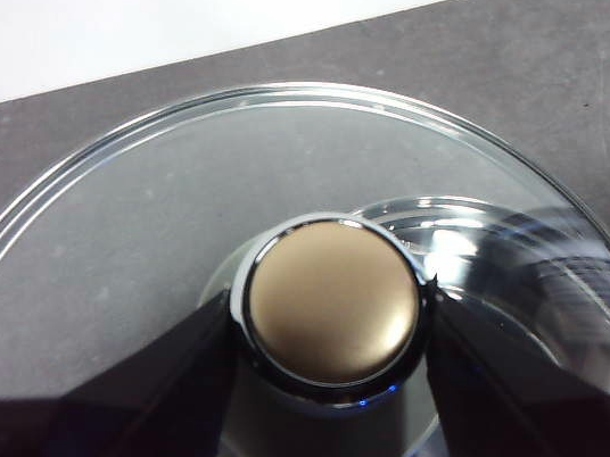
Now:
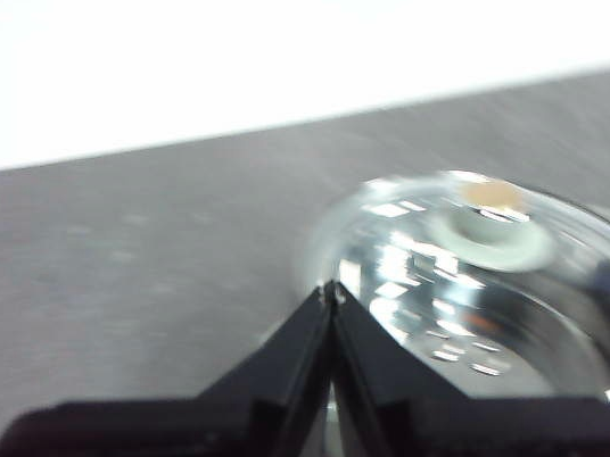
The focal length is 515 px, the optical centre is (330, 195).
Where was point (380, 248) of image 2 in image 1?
hidden
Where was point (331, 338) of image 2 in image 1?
on the gripper
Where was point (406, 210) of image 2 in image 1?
hidden
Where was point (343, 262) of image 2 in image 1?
hidden
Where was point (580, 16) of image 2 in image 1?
out of view
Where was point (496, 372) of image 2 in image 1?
hidden
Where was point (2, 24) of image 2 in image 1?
out of view
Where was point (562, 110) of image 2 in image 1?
[571, 22]
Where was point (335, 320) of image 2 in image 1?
on the gripper
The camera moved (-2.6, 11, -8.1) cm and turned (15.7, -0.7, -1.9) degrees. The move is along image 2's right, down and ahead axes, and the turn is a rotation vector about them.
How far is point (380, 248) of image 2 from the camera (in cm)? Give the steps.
Same point in image 1: hidden, so can't triangulate
Depth ≈ 40.8 cm
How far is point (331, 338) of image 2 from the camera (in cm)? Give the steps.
Same point in image 1: it moves with the camera, so can't triangulate
Depth ≈ 10.9 cm
